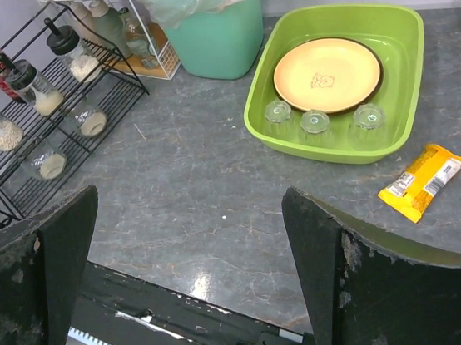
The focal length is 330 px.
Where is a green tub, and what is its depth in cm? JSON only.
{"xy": [391, 30], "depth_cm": 65.9}
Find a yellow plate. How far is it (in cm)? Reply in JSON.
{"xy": [329, 76], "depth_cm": 67.1}
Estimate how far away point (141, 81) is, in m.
0.881
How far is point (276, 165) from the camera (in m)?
0.633
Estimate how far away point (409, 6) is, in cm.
74.1
